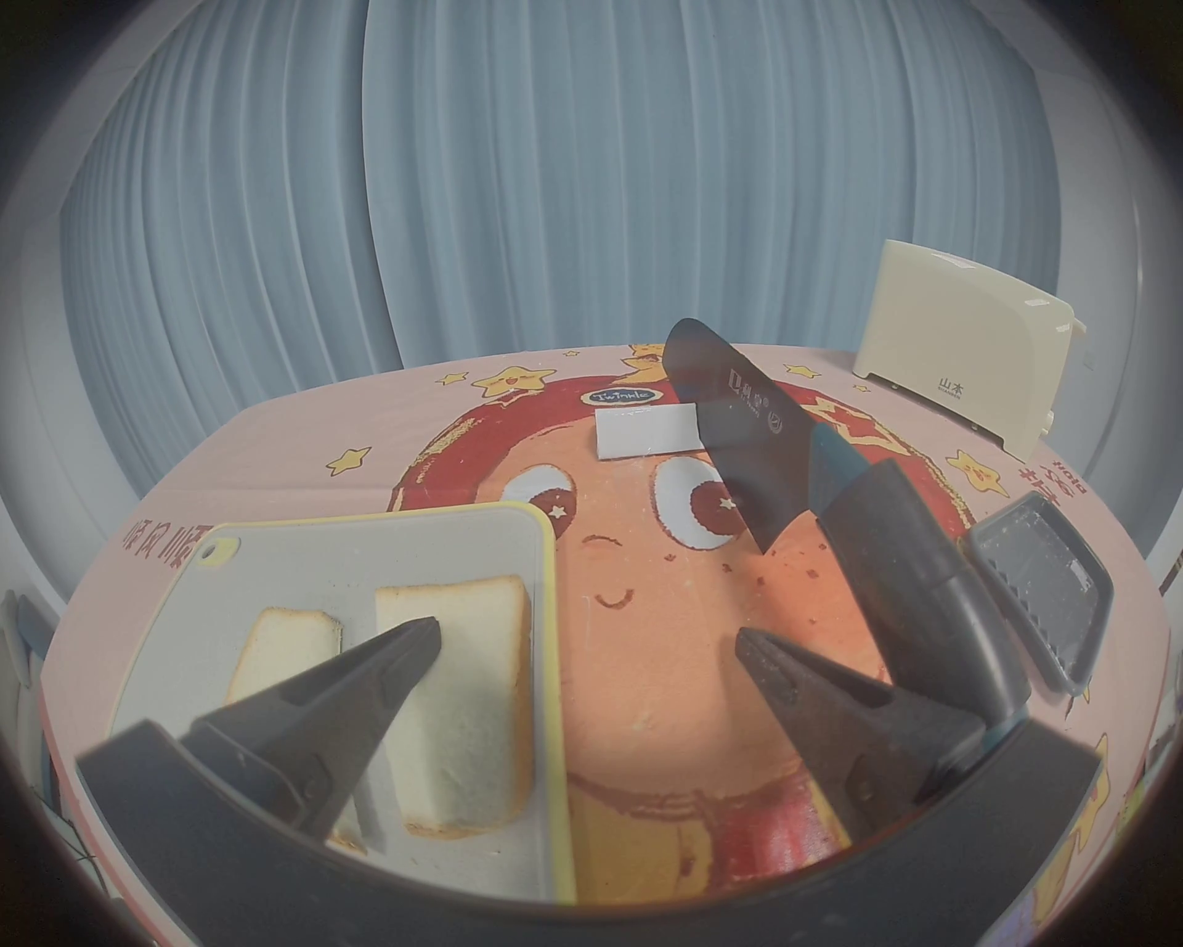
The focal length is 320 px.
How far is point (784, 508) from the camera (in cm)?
10.4
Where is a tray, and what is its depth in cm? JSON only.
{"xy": [330, 567], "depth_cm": 12.0}
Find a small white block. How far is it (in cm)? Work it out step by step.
Pixel: (655, 429)
Edges: (647, 406), (650, 455)
Span in the image = √((650 - 647)² + (455 - 406)²) = 49 px
True span ≈ 2.8 cm
Distance from the camera = focal length × true span / span in the image = 320 × 2.8 / 49 = 18.3 cm
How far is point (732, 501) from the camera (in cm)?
14.9
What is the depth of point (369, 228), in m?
0.602
